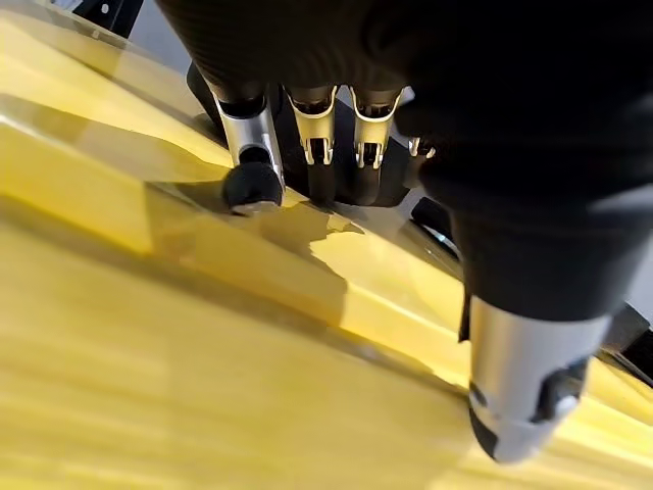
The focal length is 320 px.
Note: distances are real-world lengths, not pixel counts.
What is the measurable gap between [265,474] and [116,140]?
101mm

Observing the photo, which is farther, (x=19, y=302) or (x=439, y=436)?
(x=439, y=436)

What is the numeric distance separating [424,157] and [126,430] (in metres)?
0.174

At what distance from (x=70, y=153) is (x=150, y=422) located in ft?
0.208

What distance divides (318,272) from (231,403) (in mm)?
41

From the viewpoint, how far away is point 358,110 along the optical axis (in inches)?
5.83

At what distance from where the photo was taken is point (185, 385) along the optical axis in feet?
0.252

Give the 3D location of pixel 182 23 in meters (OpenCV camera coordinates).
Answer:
(-0.034, -0.054, 0.072)

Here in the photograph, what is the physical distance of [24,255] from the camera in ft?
0.217

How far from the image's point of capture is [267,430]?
0.084 metres

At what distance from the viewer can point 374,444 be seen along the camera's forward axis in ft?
0.319

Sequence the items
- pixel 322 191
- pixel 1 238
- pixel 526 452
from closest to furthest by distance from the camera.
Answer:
pixel 1 238
pixel 526 452
pixel 322 191

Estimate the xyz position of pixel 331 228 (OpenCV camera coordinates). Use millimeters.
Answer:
(-1, -16, 140)

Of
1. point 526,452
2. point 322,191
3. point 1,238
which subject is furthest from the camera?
point 322,191

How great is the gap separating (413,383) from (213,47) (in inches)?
4.25

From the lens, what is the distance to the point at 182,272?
0.270ft

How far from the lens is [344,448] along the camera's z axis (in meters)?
0.093

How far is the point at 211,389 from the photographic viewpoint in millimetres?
79

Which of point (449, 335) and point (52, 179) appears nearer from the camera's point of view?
point (52, 179)

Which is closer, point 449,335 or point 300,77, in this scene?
point 300,77

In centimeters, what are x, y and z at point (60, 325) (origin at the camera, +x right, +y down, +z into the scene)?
(-5.8, 1.3, 6.8)

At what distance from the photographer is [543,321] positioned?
61 mm
